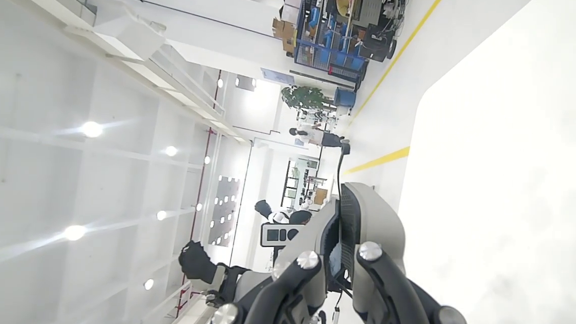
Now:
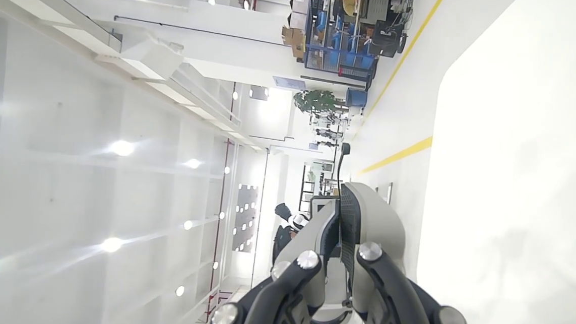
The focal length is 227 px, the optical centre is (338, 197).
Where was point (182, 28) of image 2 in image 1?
[166, 7]
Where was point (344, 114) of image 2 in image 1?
[332, 112]
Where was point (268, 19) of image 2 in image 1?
[259, 9]
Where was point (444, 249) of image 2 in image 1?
[409, 264]
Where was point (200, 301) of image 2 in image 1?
[170, 295]
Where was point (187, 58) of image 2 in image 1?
[169, 40]
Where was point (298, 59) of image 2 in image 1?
[287, 53]
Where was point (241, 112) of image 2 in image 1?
[226, 101]
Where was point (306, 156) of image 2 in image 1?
[291, 152]
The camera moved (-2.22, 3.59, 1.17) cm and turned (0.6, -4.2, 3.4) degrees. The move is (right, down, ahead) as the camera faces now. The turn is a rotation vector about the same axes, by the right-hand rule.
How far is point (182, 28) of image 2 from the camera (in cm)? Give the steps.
In image 1: (166, 7)
Lens distortion: small
Without the rotation = (166, 7) rotated by (-0.6, 4.2, -3.4) degrees = (182, 30)
Shift in y = 30 - 28 = 2 px, too small to triangulate
Depth: about 457.9 cm
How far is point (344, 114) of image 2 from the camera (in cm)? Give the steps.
In image 1: (332, 112)
Lens distortion: small
Without the rotation = (332, 112) rotated by (-0.6, 4.2, -3.4) degrees = (344, 115)
Shift in y = 115 - 114 = 1 px, too small to triangulate
Depth: about 614.7 cm
